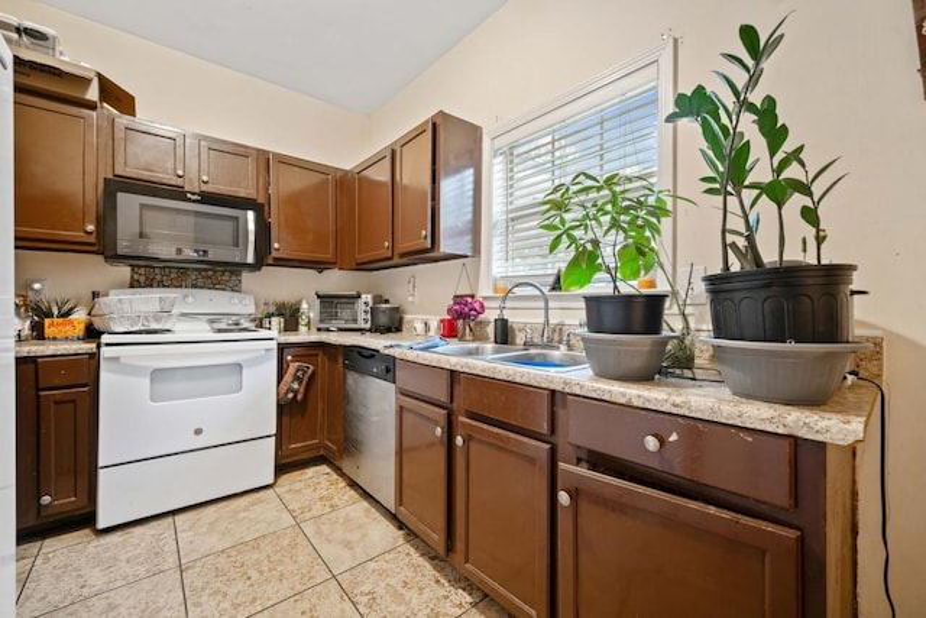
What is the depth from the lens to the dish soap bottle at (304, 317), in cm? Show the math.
Edge pixels: (304, 299), (304, 332)
True size across the line of sight ≈ 24.6 cm
Apparent size = 332 − 299 = 33 px
Focal length ≈ 380 px
Distance = focal length × true size / apparent size = 380 × 24.6 / 33 = 283.3 cm
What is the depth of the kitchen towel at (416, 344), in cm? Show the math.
Edge pixels: (386, 348), (446, 339)
True size across the line of sight ≈ 28.3 cm
Apparent size = √((446 − 386)² + (348 − 339)²) = 61 px
Distance = focal length × true size / apparent size = 380 × 28.3 / 61 = 176.3 cm
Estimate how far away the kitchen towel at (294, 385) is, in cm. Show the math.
Edge pixels: (300, 361), (284, 404)
True size across the line of sight ≈ 28.1 cm
Apparent size = √((300 − 284)² + (404 − 361)²) = 46 px
Distance = focal length × true size / apparent size = 380 × 28.1 / 46 = 232.1 cm
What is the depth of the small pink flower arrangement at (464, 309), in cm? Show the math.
Edge pixels: (447, 307), (485, 307)
True size across the line of sight ≈ 21.0 cm
Apparent size = 485 − 447 = 38 px
Distance = focal length × true size / apparent size = 380 × 21.0 / 38 = 210.0 cm
